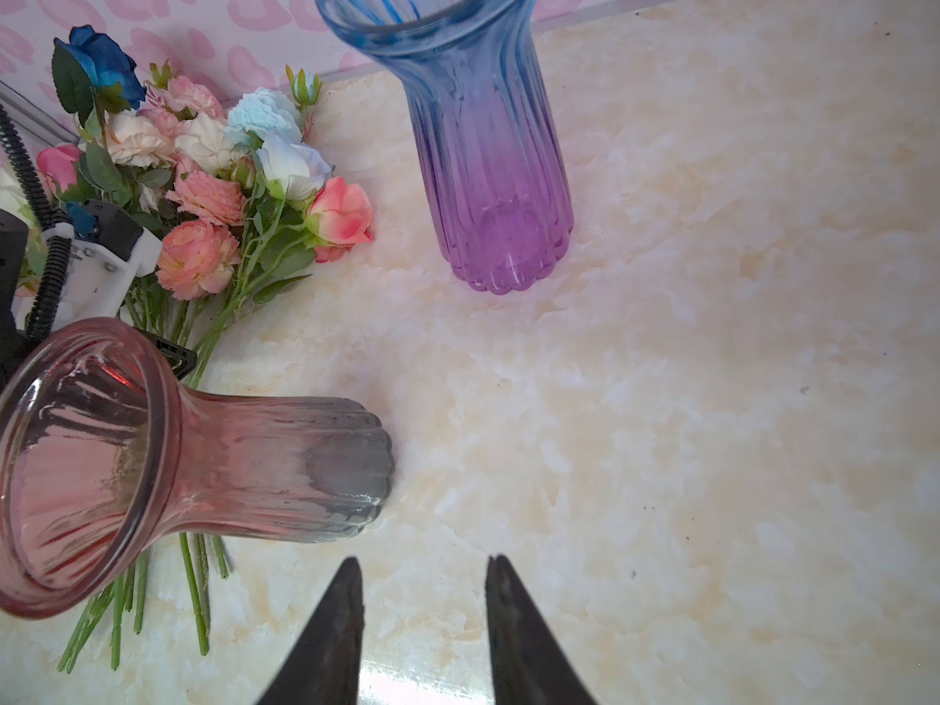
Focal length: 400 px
Query: If the peach-pink rose near (199, 255) and the pink vase near (117, 459) were slid sideways until both sat on one line of sight from the camera, which would block the view of the other, the pink vase near (117, 459) or the peach-pink rose near (199, 255)?
1: the pink vase 2: the peach-pink rose
Result: 1
Query: Starting from the middle of the photo, should the arm slide left or right to touch the pink vase near (117, 459)?
1: right 2: left
Result: 2
Query: If the items were numbered upward starting from the bottom of the picture, which of the green stem near (203, 640) or the pink vase near (117, 459) gets the smaller number?
1: the pink vase 2: the green stem
Result: 2
Query: If the peach-pink rose near (199, 255) were pushed a little toward the right edge of the frame, would it get farther from the centre?
1: yes 2: no
Result: 2
